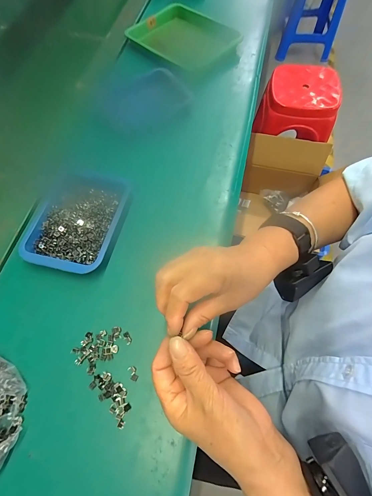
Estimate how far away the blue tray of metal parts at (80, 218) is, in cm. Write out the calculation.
Edges: (94, 175), (57, 269)
Physical size ≈ 14.7 cm
Size in the image = √((94 - 57)² + (269 - 175)²) = 101 px
Focal length ≈ 250 px
Distance = focal length × physical size / size in the image = 250 × 14.7 / 101 = 36.4 cm
